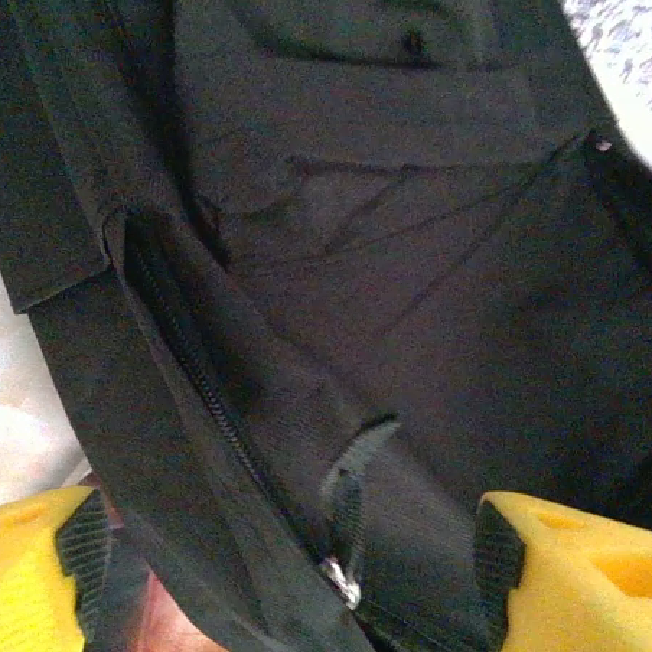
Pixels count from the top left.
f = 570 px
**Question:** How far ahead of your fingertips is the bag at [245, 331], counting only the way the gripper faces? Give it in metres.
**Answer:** ~0.063 m

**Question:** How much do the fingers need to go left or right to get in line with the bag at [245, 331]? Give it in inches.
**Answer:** 0.5 in left

